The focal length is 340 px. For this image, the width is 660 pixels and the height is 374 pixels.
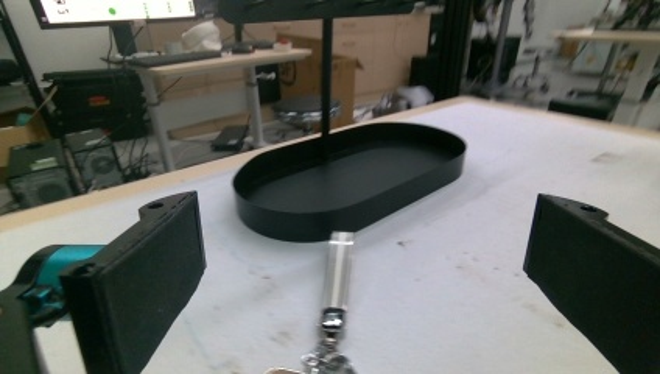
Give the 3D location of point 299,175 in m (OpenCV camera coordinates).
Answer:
(-0.037, -0.014, 0.411)

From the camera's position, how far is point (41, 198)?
3.858 ft

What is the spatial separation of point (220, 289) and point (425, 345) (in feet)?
0.473

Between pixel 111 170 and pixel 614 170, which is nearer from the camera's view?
pixel 614 170

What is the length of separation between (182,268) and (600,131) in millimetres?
662

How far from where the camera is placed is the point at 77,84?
2136 mm

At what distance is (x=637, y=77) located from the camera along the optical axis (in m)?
1.593

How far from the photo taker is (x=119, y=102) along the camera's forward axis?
7.507 ft

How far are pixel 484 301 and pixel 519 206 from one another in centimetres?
14.9

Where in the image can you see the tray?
[436, 167]

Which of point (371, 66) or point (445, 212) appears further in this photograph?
point (371, 66)

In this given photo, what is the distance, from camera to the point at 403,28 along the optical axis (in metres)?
3.143

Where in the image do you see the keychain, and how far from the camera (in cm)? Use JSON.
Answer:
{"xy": [340, 285], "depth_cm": 23.5}

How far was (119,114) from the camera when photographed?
2.320 meters

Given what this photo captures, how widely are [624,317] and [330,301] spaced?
0.175 metres

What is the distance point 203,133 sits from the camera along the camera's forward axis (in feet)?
8.318

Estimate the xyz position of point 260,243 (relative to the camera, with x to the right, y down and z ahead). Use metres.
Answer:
(-0.060, 0.049, 0.291)

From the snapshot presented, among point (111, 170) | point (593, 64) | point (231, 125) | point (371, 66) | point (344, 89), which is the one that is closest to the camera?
point (111, 170)

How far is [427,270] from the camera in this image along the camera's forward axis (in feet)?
0.845
